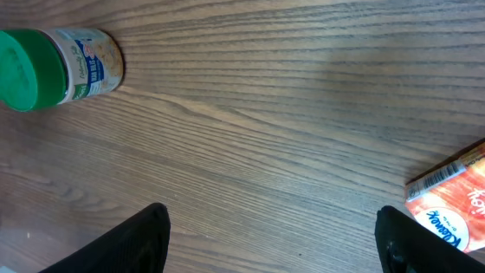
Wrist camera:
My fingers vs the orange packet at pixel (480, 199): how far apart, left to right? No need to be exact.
Best guess: 13 cm to the right.

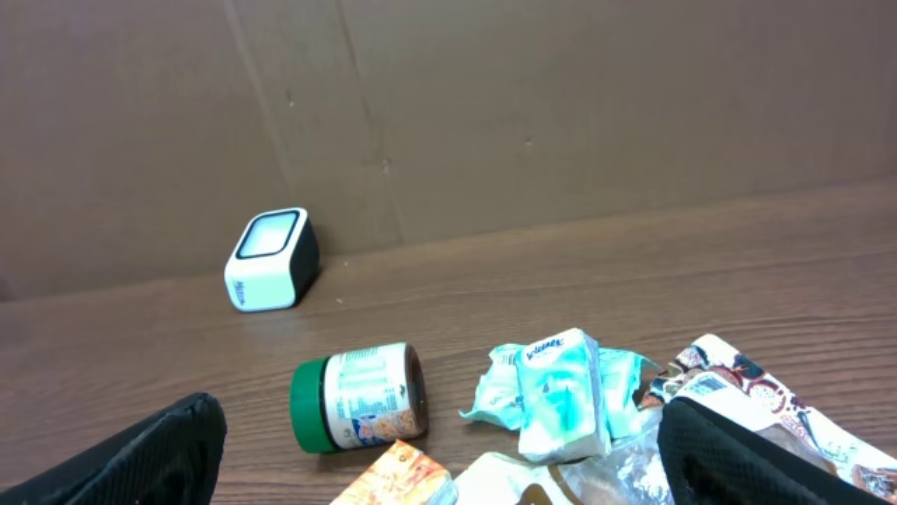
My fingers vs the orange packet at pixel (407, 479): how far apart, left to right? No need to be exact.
Best guess: 2 cm to the left.

